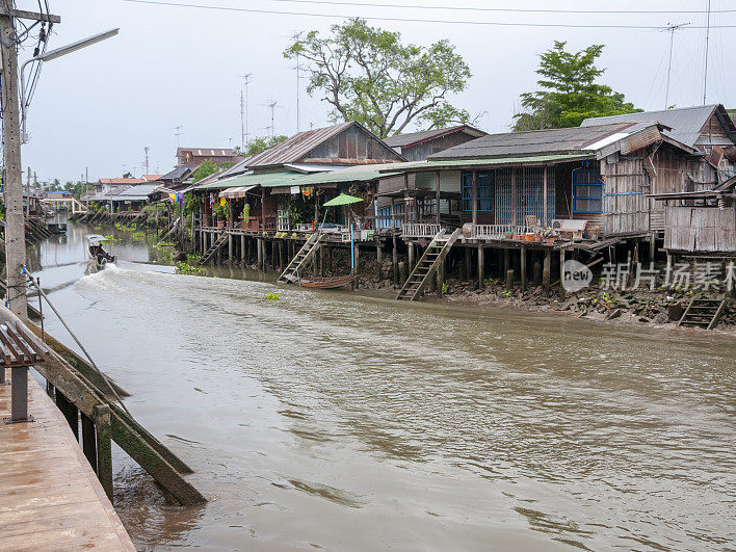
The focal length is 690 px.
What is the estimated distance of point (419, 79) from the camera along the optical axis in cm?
4808

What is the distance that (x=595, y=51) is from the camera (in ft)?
131

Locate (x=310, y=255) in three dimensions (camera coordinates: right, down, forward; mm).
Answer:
(-2294, -828, 27389)

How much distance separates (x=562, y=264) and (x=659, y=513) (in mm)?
13013

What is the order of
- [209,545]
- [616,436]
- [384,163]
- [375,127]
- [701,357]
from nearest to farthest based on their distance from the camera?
1. [209,545]
2. [616,436]
3. [701,357]
4. [384,163]
5. [375,127]

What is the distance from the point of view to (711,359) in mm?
14095

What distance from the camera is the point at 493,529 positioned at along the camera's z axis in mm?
6872

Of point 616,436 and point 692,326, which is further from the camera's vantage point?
point 692,326

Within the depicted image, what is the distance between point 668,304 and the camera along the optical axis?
1777 centimetres

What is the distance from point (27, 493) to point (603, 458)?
264 inches

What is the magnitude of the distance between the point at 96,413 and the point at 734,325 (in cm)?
1517

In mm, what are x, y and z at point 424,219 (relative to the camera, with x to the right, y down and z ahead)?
(2089, -2070, 25336)

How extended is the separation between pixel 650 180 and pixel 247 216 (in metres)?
21.3

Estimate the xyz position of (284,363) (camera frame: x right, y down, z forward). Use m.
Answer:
(-1.74, 1.81, 14.31)

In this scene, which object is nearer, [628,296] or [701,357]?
[701,357]

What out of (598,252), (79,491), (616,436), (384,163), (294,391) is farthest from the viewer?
(384,163)

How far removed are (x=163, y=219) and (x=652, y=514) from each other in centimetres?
6588

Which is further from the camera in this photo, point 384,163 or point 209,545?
point 384,163

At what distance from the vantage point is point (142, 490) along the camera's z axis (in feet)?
25.5

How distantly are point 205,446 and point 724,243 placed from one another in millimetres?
13893

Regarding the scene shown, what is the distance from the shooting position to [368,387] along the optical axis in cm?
1234

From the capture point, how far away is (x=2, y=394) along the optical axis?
25.4 ft

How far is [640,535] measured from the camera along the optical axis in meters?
6.77
